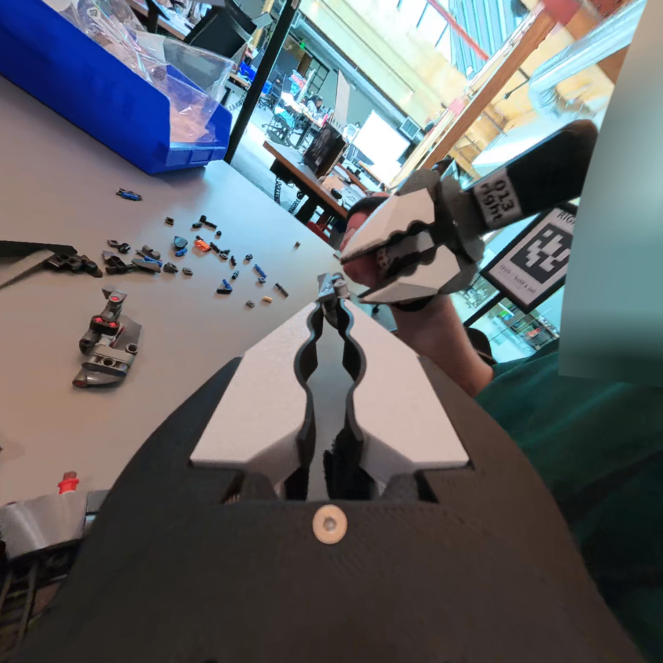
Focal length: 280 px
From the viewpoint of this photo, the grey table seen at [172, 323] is 0.246 m away.
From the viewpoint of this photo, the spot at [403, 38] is 4.664 m away.
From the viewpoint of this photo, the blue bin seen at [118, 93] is 0.330 m away.
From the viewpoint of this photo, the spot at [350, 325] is 0.111 m away.
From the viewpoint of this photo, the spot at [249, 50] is 4.758 m away.
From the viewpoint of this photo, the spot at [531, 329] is 4.147 m away.
